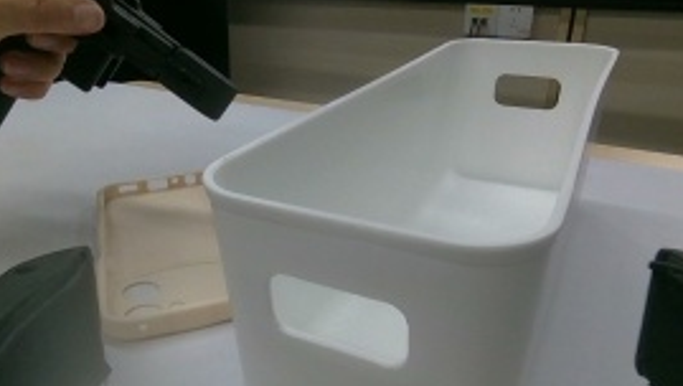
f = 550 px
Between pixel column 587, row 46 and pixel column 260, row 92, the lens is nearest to pixel column 587, row 46.
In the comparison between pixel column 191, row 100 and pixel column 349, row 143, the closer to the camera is pixel column 349, row 143.
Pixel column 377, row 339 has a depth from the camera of 24 centimeters.
